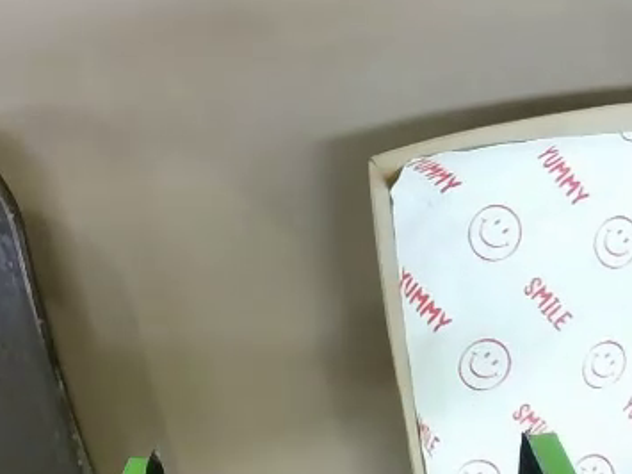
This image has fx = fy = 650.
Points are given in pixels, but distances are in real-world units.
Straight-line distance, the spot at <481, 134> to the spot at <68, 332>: 142 mm.
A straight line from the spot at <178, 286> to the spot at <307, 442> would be 67 mm long.
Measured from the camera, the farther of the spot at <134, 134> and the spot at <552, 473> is the spot at <134, 134>.
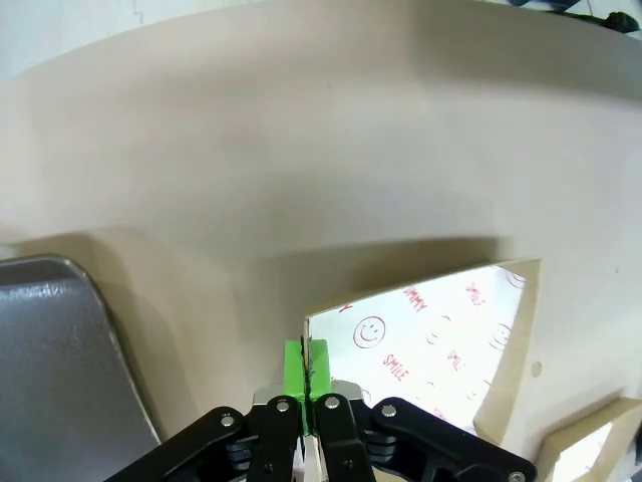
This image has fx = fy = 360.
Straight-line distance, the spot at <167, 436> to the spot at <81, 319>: 97 mm.
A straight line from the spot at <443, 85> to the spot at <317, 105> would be 68 mm long.
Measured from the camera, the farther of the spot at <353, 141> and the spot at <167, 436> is the spot at <167, 436>.
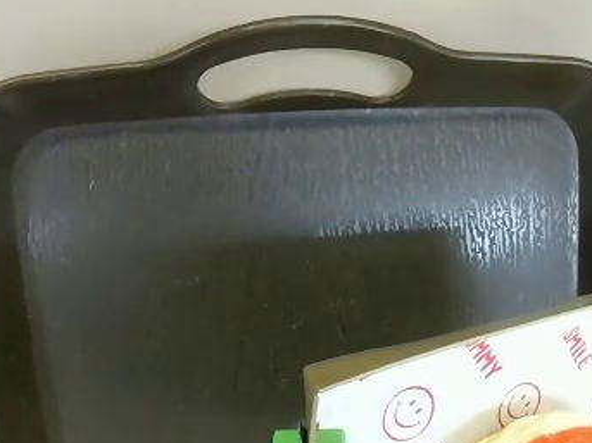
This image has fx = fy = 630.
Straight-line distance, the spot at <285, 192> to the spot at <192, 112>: 51 mm.
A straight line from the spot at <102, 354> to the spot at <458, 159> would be 178 mm long.
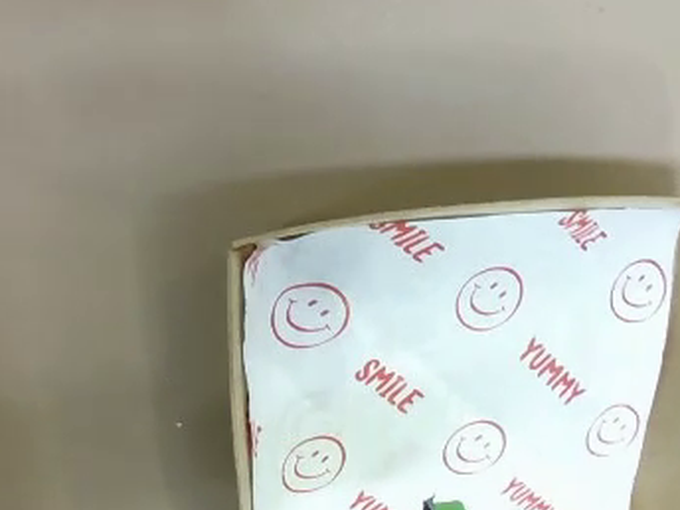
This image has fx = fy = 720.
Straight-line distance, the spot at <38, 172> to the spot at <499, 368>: 123 mm.
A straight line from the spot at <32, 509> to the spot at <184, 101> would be 119 mm long.
